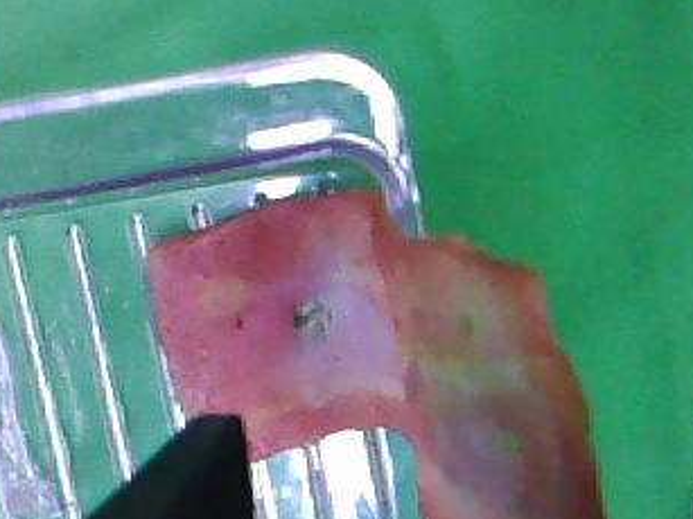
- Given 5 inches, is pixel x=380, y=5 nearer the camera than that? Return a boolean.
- False
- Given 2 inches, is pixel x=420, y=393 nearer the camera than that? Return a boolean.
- False
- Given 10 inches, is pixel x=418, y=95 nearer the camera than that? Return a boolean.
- True
